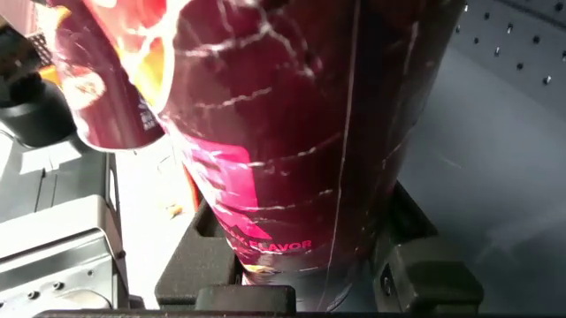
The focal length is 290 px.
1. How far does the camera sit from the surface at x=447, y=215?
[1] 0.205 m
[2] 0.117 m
[1]
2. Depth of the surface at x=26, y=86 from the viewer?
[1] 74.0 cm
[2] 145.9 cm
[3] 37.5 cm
[3]
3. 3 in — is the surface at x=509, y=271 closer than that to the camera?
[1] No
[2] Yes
[1]
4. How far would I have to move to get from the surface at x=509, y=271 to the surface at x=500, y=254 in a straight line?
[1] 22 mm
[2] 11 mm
[2]
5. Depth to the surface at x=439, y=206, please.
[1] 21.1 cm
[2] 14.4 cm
[1]
